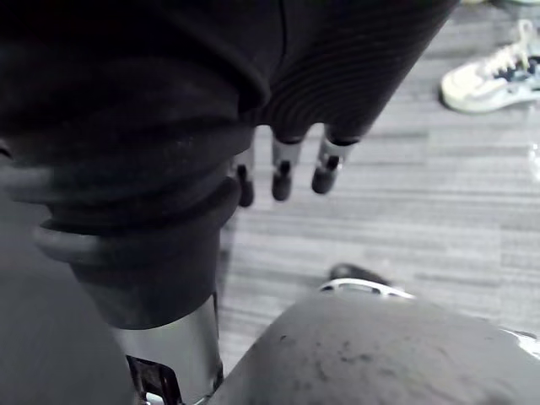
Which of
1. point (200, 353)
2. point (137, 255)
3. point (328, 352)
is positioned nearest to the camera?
point (137, 255)

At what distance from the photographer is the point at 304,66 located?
0.208 ft

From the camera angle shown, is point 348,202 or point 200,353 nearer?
point 200,353

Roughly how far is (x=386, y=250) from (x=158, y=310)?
52.1cm

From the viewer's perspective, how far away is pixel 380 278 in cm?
50.0

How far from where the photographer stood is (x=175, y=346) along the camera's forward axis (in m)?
0.07

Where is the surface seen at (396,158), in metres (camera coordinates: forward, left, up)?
(0.529, -0.277, 0.113)

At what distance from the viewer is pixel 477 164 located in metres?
0.48

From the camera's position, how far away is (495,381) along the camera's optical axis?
125mm

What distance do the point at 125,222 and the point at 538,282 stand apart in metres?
0.63

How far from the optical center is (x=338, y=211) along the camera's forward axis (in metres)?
0.55

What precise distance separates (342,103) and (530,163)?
1.979 ft

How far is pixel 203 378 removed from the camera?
7.7 centimetres

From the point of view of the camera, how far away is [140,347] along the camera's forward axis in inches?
2.57

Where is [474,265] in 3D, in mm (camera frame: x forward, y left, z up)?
(458, -381, -95)

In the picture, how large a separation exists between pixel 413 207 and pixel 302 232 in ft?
0.74

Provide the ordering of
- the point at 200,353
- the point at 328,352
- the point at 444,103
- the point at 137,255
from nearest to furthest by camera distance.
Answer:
1. the point at 137,255
2. the point at 200,353
3. the point at 328,352
4. the point at 444,103

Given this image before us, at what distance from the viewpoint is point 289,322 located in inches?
4.96

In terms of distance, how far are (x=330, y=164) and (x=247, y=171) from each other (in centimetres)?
4.6

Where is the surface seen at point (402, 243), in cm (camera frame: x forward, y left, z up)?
(49.9, -27.1, -6.1)

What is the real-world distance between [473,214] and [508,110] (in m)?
0.22

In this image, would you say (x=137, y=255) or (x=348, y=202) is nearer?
(x=137, y=255)

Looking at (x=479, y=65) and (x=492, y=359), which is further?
(x=479, y=65)
